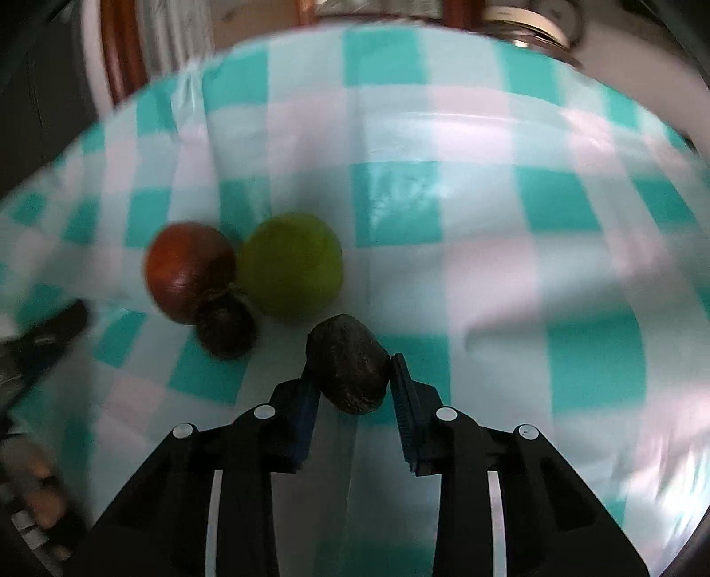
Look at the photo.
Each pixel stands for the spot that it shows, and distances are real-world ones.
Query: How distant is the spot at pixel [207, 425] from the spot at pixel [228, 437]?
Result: 0.069 m
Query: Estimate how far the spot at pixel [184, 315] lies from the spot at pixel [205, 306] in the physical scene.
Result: 0.014 m
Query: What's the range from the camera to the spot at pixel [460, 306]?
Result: 0.136 m
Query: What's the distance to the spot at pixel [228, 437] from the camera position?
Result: 0.063 m
